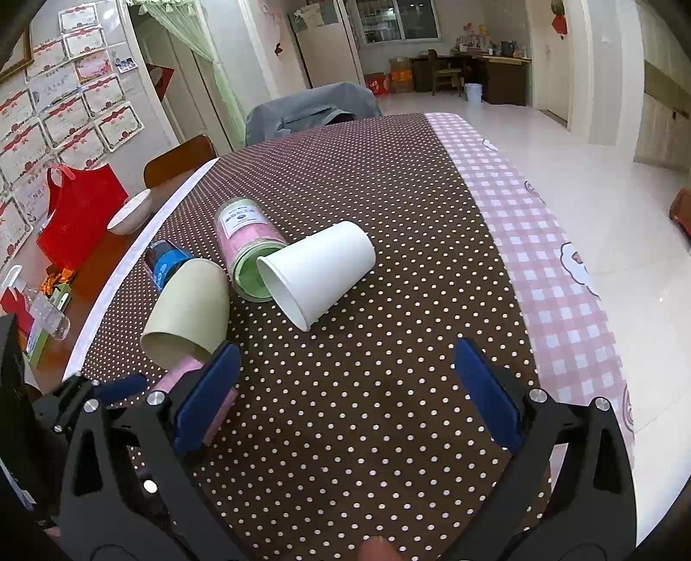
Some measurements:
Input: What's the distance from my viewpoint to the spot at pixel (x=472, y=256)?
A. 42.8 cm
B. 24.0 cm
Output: B.
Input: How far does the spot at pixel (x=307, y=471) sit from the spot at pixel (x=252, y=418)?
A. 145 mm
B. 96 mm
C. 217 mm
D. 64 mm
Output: D.
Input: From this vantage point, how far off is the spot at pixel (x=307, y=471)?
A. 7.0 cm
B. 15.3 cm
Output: B.
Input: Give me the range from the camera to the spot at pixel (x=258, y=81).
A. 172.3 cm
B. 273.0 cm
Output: A.
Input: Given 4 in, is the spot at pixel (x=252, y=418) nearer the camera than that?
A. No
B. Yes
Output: A.
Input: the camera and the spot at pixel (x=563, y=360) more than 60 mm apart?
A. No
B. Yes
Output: B.
